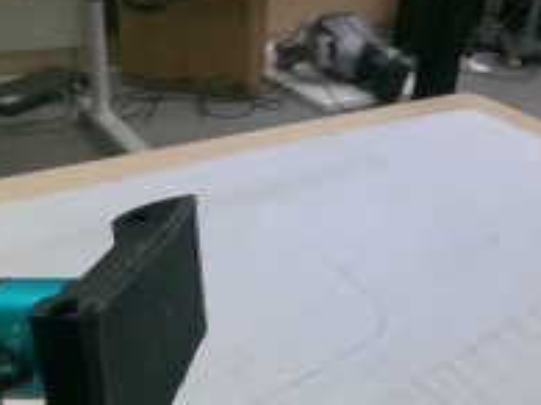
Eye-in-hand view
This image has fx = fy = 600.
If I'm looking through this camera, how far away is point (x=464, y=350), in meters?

0.307m

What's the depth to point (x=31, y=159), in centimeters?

190.0cm

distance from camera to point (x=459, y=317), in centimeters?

32.9cm

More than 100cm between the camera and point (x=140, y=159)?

no

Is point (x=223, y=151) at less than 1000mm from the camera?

yes

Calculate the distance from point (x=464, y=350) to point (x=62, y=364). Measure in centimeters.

27.5cm

